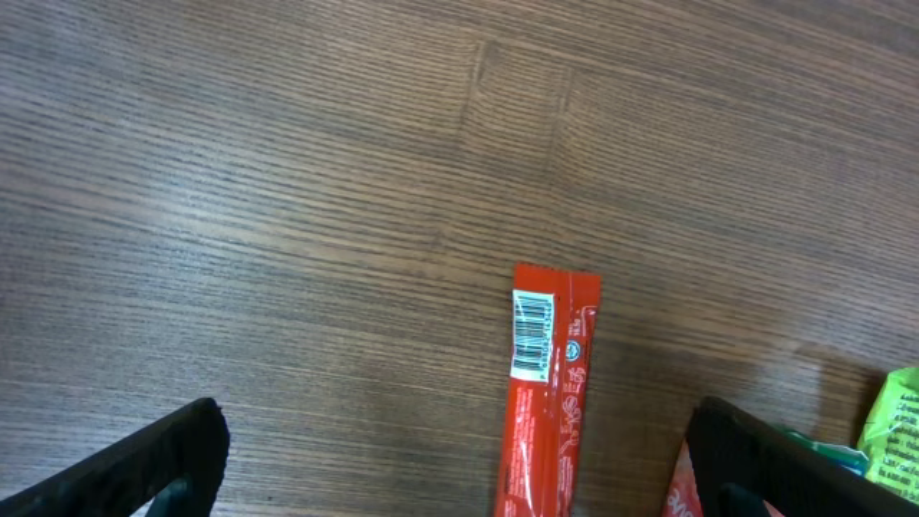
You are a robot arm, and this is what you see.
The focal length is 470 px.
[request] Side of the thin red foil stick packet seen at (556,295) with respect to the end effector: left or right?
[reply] right
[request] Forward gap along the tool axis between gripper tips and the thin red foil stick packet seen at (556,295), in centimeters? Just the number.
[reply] 8.2
